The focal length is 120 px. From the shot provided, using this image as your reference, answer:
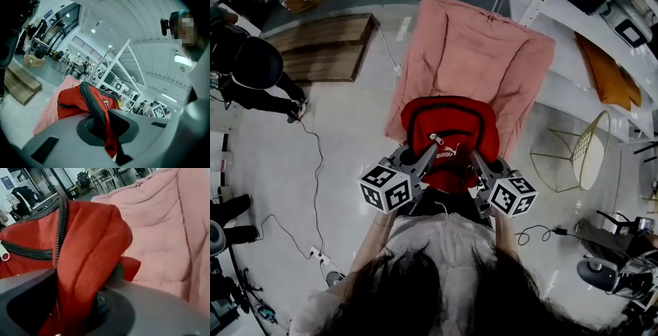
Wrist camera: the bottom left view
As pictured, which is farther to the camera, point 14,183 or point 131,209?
point 14,183

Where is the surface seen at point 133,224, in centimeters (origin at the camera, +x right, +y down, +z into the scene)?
(16.0, -14.4, 65.5)

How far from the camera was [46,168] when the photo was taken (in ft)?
11.201

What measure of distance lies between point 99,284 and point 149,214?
22.35 inches

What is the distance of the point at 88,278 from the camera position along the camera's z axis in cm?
9.1

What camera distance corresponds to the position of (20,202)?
2289 millimetres

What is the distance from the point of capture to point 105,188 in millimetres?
3439

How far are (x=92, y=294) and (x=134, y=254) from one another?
621mm

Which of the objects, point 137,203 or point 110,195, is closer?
point 137,203

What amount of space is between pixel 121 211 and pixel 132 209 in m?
0.065

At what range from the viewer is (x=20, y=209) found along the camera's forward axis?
2.314 metres

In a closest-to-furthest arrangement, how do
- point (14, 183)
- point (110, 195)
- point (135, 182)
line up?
point (135, 182)
point (110, 195)
point (14, 183)

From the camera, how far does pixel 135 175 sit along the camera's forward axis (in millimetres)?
2705

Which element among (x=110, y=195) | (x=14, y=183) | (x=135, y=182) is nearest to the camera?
(x=135, y=182)

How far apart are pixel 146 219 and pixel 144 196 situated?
11.9cm

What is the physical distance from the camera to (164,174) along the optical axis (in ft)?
1.483

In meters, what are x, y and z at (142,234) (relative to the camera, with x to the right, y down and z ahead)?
(0.200, -0.084, 0.656)

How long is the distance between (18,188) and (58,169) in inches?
103.68

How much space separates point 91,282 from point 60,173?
5.511 meters

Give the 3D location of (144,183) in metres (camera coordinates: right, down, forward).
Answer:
(0.208, -0.303, 0.513)

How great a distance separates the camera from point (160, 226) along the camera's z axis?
1.959 feet

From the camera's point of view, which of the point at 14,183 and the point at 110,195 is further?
the point at 14,183

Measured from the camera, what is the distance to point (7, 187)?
2075mm
